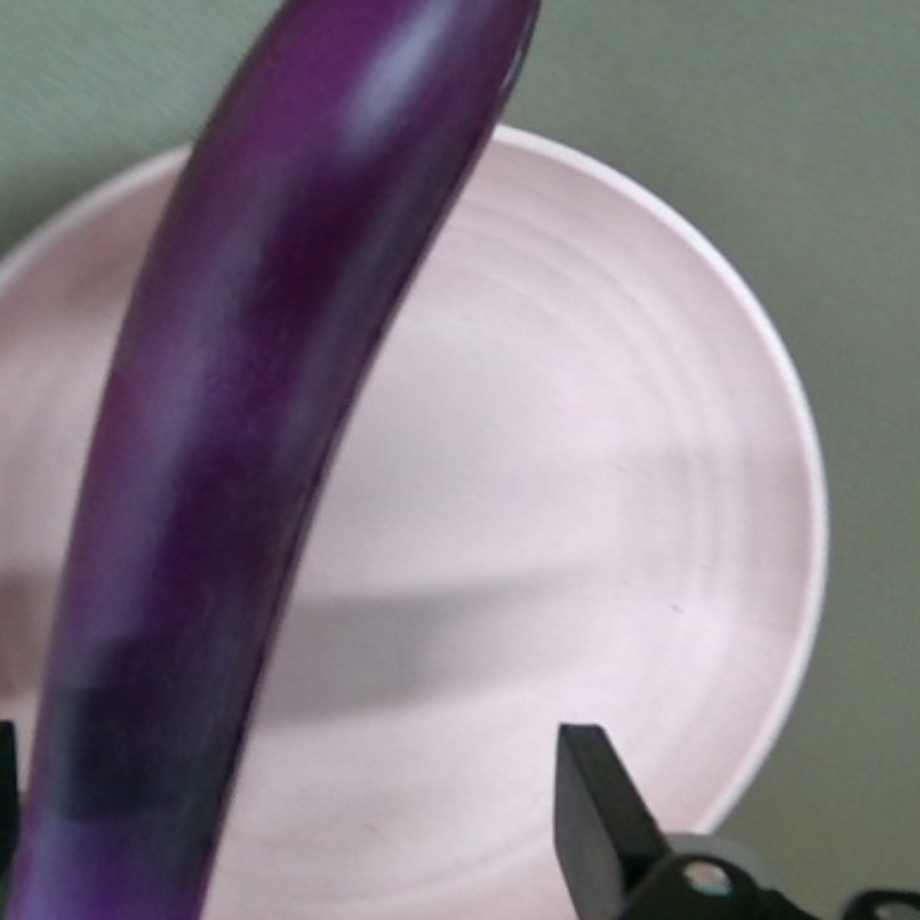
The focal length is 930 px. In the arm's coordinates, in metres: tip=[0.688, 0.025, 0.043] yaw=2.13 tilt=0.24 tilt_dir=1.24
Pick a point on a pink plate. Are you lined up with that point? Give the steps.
Pink plate: pixel (628, 532)
Going straight down, the gripper lands at: (274, 641)
Offset right in the picture ≈ 0.079 m
Offset up in the picture ≈ 0.019 m
Picture right, in the arm's axes = (cos(yaw), sin(yaw)) = (cos(2.13), sin(2.13)) = (-0.531, 0.848)
Picture up, in the arm's axes = (-sin(yaw), cos(yaw)) = (-0.848, -0.531)
Move = offset right × picture right + offset up × picture up = 0.079 × (-0.531, 0.848) + 0.019 × (-0.848, -0.531) = (-0.058, 0.057) m
Target = tip + move = (0.688, 0.025) + (-0.058, 0.057) = (0.630, 0.082) m
Distance to move = √((-0.058)² + 0.057²) = 0.081 m
Lined up (within 0.02 m)? 0.081 ≥ 0.02, so no
